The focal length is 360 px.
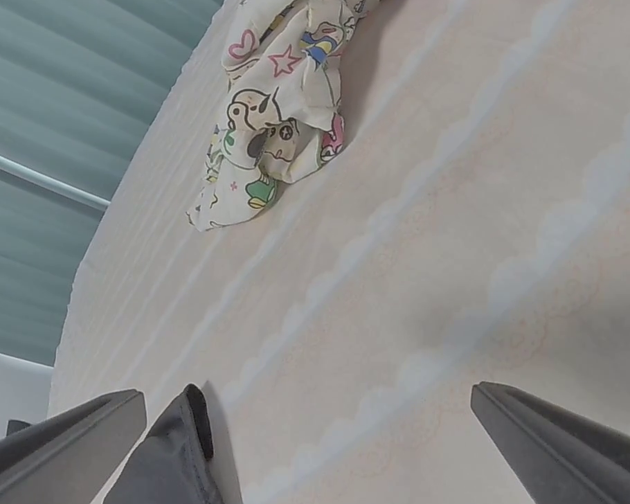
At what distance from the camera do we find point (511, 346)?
0.13 meters

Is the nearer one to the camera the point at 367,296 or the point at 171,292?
the point at 367,296

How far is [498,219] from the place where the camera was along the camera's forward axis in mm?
148

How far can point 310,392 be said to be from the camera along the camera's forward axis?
0.658 ft

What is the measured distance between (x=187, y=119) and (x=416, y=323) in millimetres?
665

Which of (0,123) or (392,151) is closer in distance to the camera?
(392,151)

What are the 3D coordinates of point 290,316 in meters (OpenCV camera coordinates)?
(-0.016, 0.042, 0.235)

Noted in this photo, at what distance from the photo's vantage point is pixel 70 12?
3.318ft

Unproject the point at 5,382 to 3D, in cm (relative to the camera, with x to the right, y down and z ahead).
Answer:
(-206.7, 93.9, 188.5)

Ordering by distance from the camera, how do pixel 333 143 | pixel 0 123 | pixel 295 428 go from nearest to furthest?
pixel 295 428 → pixel 333 143 → pixel 0 123

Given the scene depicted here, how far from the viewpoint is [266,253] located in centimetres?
28.0

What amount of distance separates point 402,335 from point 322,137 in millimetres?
151

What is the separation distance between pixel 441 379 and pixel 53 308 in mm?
2444

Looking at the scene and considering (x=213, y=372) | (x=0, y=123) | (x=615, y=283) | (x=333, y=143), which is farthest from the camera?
(x=0, y=123)

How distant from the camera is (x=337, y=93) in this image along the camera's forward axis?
0.792ft

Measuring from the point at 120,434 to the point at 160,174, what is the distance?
0.69 meters

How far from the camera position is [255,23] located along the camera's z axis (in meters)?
0.20

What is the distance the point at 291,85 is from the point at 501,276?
16.4cm

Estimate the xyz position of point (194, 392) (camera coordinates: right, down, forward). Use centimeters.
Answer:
(-9.5, 11.4, 27.2)

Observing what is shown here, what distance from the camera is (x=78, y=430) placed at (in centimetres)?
6.4

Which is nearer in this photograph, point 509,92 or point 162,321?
point 509,92

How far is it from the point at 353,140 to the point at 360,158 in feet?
0.07

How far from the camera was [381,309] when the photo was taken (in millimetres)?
182
